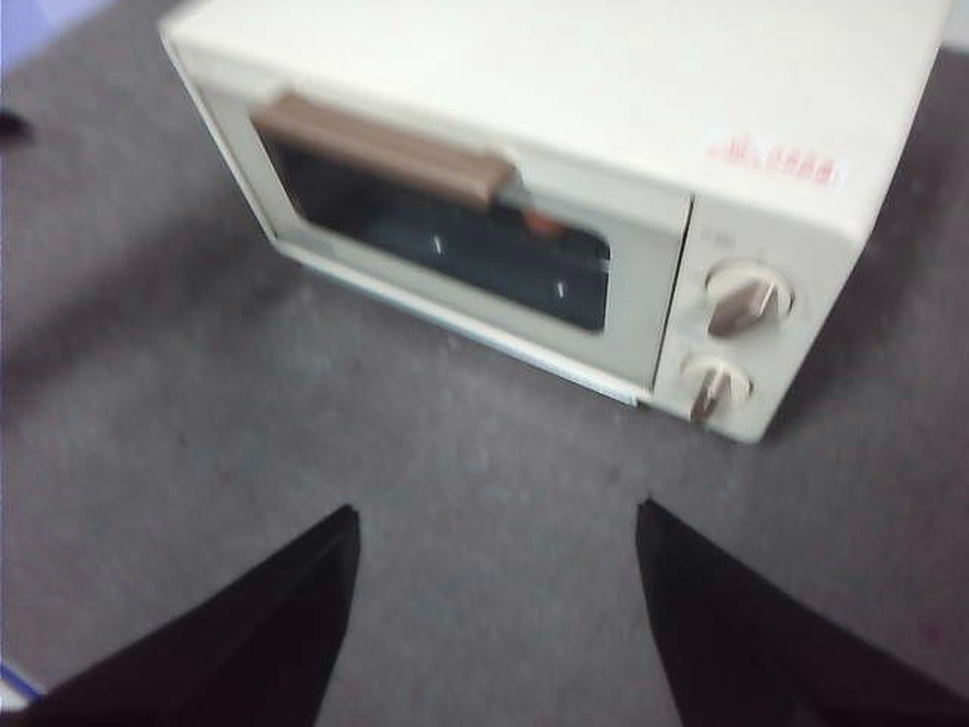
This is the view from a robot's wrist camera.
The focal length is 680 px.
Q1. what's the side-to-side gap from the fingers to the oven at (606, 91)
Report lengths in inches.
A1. Right 1.9 inches.

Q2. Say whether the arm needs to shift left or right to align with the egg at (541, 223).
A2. Right.

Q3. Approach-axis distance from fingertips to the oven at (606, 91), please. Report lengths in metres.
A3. 0.221 metres.

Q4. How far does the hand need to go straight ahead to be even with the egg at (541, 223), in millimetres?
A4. 243 millimetres.

